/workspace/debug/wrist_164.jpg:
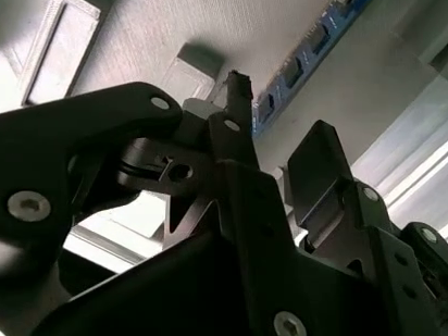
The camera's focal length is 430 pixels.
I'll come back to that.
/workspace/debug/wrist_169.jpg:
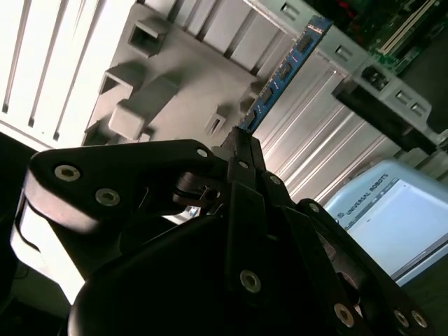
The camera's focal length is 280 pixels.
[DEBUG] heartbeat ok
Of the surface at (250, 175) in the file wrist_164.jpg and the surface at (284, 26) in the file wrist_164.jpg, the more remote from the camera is the surface at (284, 26) in the file wrist_164.jpg.
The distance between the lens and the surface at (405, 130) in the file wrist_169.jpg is 22.1 cm.
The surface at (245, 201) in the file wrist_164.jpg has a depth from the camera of 9.1 cm.
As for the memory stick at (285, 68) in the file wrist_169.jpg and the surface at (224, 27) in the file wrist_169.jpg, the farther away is the surface at (224, 27) in the file wrist_169.jpg.
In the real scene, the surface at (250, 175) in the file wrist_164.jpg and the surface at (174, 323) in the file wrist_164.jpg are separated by 4.1 cm, point to point.
